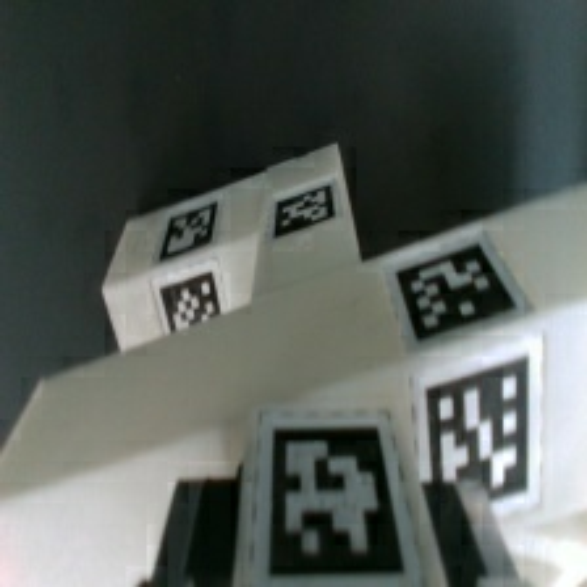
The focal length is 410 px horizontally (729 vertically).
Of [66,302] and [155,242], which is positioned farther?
[66,302]

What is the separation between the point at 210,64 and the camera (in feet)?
0.534

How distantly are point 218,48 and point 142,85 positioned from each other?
0.104ft

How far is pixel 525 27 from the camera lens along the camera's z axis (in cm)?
16.1

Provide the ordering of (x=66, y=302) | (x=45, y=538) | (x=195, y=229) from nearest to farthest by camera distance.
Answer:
(x=45, y=538) → (x=195, y=229) → (x=66, y=302)

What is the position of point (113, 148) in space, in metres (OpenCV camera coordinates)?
(-0.075, -0.032, 0.170)

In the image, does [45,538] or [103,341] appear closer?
[45,538]

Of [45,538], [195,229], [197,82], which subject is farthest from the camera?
[197,82]

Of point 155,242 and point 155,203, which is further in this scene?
point 155,203

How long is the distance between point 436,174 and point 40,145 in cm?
16.3

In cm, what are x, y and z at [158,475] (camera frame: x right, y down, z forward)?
(-3.1, 2.3, 9.3)

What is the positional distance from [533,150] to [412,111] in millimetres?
52

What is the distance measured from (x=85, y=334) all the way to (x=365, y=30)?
0.144 metres

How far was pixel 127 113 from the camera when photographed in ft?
0.548

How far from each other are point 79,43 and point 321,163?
0.097 metres

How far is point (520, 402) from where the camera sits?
9.6cm

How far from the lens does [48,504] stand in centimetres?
9.3

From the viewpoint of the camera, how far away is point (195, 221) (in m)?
0.147

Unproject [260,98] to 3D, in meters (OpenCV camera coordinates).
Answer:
(-0.015, -0.043, 0.166)

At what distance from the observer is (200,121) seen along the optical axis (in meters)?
0.168

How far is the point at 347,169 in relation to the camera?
173mm

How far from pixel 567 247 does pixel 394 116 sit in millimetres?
78

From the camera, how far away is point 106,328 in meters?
0.189
